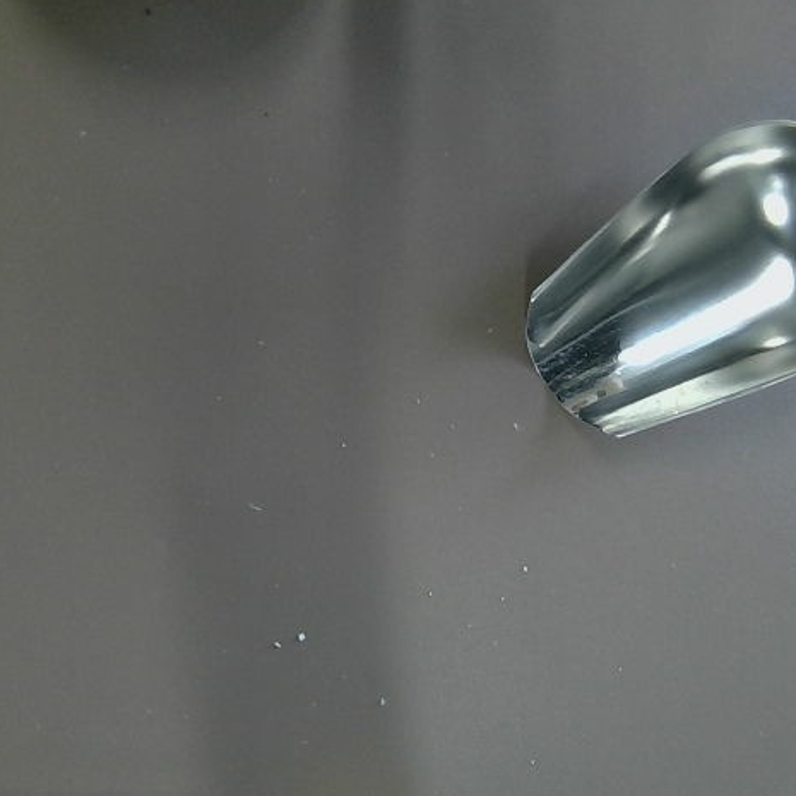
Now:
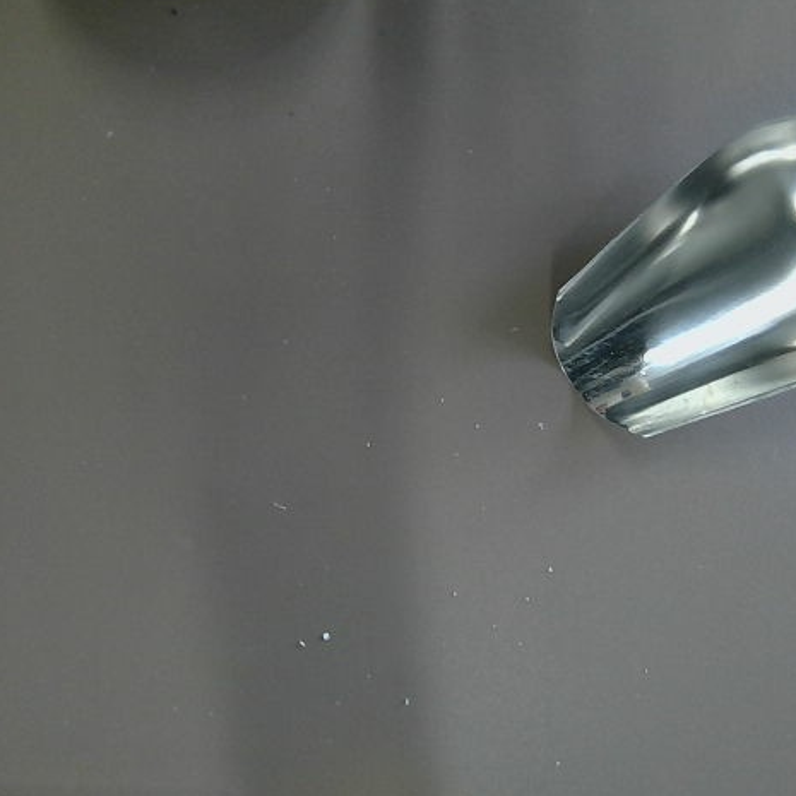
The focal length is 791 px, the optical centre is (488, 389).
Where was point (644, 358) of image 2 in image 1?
[618, 359]
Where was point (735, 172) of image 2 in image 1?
[706, 175]
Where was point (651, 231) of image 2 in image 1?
[624, 234]
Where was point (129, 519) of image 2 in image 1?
[101, 521]
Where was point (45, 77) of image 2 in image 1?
[16, 76]
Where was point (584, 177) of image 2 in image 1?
[558, 179]
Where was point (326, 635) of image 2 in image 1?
[301, 636]
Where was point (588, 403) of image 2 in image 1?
[562, 403]
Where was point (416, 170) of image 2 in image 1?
[392, 171]
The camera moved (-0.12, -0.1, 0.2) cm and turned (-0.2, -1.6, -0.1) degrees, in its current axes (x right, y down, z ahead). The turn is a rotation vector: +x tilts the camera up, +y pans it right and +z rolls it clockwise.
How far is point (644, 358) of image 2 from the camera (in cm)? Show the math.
Same point in image 1: (618, 359)
Lens distortion: small
Without the rotation = (618, 359) rotated by (0.2, 1.6, 0.1) degrees = (641, 356)
Disparity in x = 641 − 644 = -3 px, too small to triangulate
Estimated depth ≈ 32.4 cm
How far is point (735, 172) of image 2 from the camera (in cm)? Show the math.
Same point in image 1: (706, 175)
Lens distortion: small
Without the rotation = (706, 175) rotated by (0.2, 1.6, 0.1) degrees = (731, 171)
Disparity in x = 731 − 735 = -4 px, too small to triangulate
Estimated depth ≈ 30.7 cm
